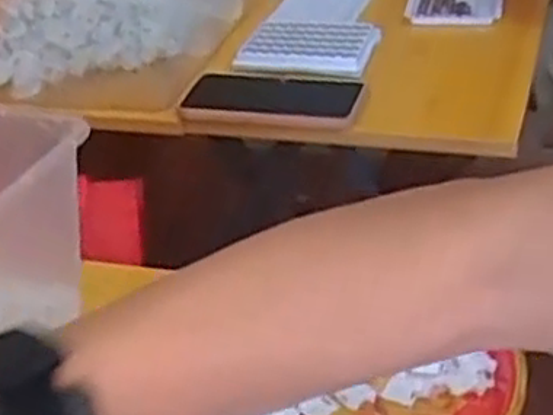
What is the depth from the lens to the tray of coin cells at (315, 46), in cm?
93.2
